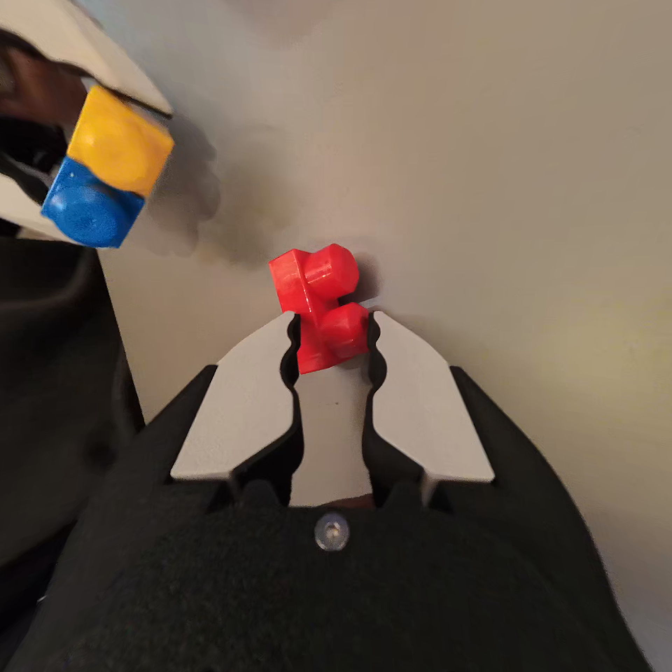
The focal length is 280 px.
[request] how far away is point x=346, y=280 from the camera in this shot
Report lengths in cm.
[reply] 14.1 cm
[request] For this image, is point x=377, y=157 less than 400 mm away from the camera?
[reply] Yes
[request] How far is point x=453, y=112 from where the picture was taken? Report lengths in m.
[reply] 0.140 m
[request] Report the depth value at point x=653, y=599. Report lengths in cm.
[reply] 12.5 cm
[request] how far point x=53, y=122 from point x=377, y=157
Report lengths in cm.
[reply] 20.5 cm
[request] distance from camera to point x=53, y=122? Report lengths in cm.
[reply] 17.7 cm
